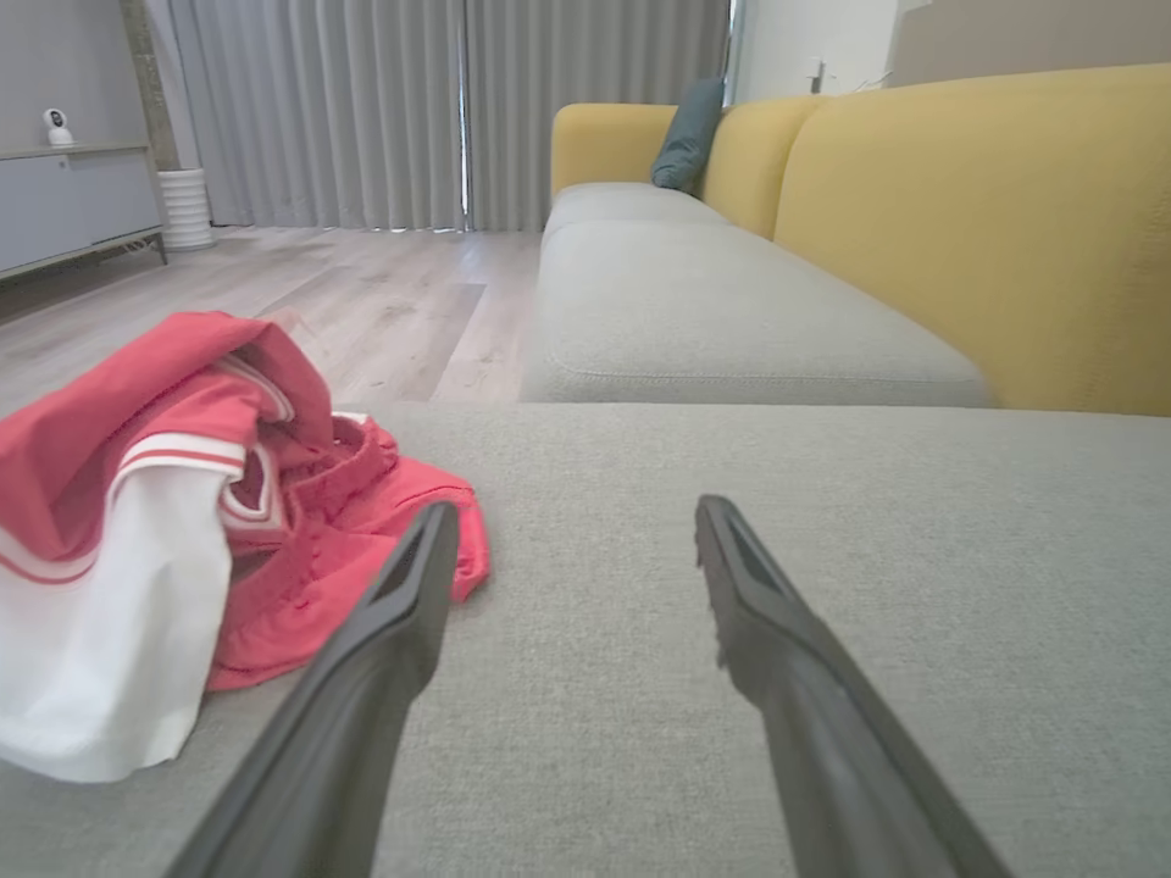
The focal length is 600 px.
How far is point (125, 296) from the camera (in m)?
2.167
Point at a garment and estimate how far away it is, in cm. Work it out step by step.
Location: (176, 516)
Opposite edges: (57, 391), (219, 688)
Size in pixels = sqrt((219 - 57)**2 + (688 - 391)**2) = 338 px
Actual size ~ 13.6 cm
Distance from the camera = focal length * actual size / size in pixels = 600 * 13.6 / 338 = 24.1 cm
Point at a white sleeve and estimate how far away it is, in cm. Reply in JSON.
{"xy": [56, 672], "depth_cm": 20.7}
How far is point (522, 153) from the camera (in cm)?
350.0
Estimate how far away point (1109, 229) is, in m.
0.596
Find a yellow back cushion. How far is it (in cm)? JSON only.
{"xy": [1092, 215], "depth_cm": 61.2}
